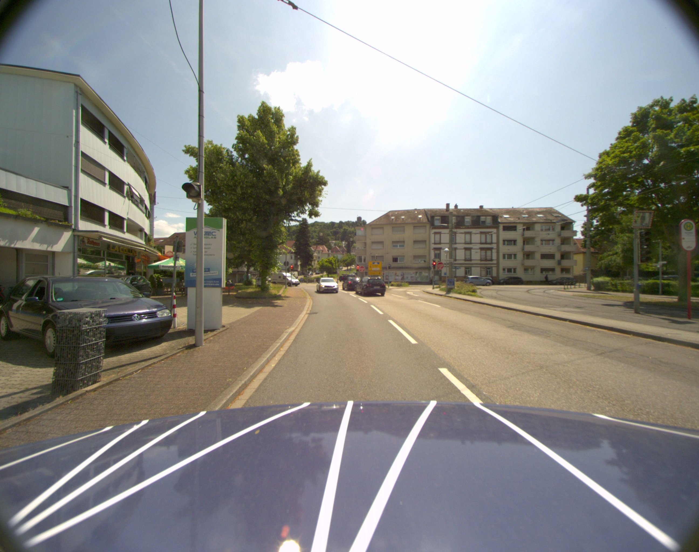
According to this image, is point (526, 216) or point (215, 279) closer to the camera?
point (215, 279)

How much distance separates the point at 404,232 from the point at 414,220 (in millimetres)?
3461

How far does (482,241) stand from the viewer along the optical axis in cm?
4822

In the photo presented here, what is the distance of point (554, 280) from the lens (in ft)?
145

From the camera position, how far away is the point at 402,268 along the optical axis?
159 ft

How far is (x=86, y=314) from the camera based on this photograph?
14.9 feet

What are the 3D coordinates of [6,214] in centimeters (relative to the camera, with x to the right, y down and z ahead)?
(-1464, -272, 1043)

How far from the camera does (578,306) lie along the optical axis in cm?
1350

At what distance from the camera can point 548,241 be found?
4777cm

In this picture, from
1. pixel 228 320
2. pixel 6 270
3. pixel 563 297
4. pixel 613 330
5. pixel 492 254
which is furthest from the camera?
pixel 492 254

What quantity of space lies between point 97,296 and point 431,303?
13.5 m

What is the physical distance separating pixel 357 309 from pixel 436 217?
4252 centimetres

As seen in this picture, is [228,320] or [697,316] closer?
[228,320]

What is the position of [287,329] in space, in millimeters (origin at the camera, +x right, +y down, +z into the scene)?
(-2050, 1633, 7956)

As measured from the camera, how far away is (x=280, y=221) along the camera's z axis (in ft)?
57.2

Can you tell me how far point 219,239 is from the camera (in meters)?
6.57

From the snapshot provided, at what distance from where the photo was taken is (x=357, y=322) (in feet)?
29.1

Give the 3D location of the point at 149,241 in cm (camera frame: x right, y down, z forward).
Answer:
(-2040, -381, 2483)

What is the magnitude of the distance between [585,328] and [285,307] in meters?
11.9

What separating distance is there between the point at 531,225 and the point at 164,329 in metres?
60.1

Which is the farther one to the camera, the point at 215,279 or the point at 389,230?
the point at 389,230

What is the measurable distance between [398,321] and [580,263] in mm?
68757

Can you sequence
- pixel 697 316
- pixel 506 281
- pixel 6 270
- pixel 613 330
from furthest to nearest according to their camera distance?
pixel 506 281, pixel 6 270, pixel 697 316, pixel 613 330
